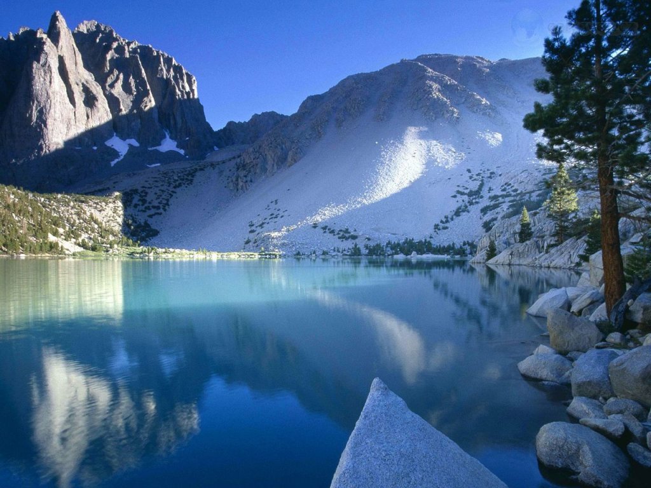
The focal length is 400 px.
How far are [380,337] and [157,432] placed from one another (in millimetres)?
7837

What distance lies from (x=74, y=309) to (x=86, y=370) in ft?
31.7

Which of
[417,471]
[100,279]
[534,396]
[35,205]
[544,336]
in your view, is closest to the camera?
[417,471]

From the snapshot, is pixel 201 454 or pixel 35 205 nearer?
pixel 201 454

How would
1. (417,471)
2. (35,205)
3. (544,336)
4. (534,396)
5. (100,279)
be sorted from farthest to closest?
1. (35,205)
2. (100,279)
3. (544,336)
4. (534,396)
5. (417,471)

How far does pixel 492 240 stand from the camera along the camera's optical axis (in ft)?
172

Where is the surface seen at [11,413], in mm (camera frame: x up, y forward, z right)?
(-3033, 7164, -5607)

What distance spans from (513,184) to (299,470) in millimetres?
76625

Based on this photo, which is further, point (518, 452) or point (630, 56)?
point (630, 56)

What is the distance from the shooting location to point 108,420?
6.97 m

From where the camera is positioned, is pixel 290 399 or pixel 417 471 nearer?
pixel 417 471

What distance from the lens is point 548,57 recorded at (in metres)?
10.5

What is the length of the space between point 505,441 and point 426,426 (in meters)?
3.37

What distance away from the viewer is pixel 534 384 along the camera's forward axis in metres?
8.64

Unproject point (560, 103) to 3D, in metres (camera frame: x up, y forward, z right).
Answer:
(3.41, 9.72, 5.68)

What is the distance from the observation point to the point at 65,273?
34.4 meters

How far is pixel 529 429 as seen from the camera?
6.68 meters

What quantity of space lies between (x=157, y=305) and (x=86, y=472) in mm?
14141

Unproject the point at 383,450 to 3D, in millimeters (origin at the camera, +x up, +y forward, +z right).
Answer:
(-1764, 3436, 492)

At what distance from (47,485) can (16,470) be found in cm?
69

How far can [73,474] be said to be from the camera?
5438mm

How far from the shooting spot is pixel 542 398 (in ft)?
25.9

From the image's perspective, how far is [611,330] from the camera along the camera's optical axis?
10.3 metres
